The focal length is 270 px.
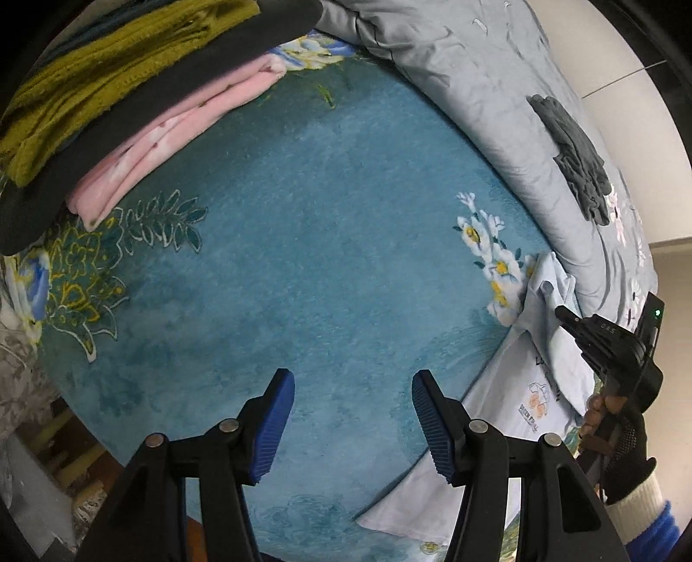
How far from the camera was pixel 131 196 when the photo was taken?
0.193 m

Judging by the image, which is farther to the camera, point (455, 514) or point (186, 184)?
point (455, 514)

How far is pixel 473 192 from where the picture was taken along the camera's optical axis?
1.024 ft

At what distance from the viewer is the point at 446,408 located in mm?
85

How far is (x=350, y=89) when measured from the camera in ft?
0.885

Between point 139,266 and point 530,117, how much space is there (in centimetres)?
66.7

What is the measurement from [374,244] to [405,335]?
0.323 feet

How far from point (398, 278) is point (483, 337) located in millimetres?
137

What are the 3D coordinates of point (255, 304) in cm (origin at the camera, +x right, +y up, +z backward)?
(-8.3, -0.1, -23.0)

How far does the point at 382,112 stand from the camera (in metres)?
0.280

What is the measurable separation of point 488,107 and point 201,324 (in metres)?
0.461

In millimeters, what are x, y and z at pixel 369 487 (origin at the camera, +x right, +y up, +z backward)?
(23, -203, -244)

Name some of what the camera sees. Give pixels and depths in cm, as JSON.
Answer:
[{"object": "teal floral blanket", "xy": [303, 225], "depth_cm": 24.6}]

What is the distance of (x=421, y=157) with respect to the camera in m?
0.291

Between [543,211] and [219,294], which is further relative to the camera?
[543,211]

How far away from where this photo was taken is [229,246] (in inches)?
8.86

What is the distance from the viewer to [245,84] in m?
0.209
